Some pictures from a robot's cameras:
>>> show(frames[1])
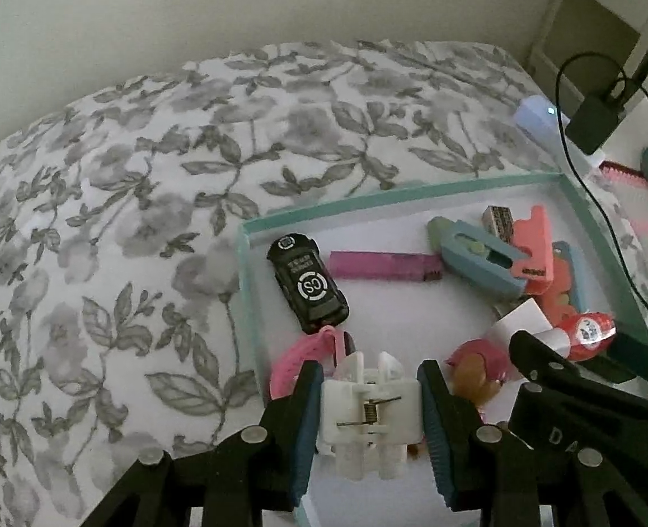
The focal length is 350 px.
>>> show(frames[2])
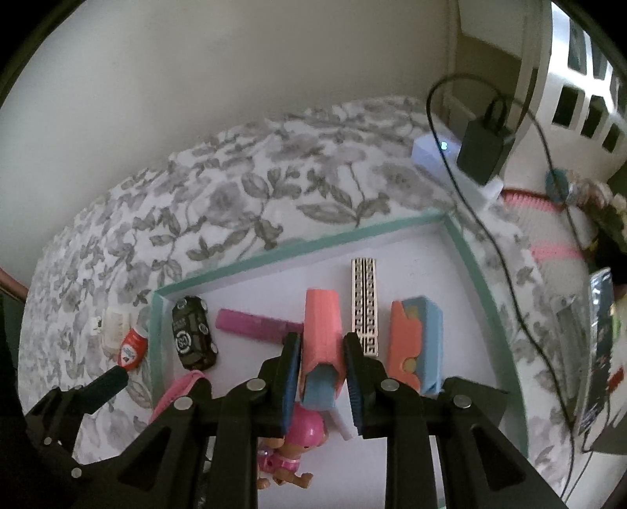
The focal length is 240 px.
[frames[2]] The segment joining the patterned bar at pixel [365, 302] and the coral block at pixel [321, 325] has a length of 7.3 centimeters.
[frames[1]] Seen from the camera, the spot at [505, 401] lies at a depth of 19.7 centimeters.
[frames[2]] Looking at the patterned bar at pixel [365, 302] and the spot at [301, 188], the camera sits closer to the patterned bar at pixel [365, 302].
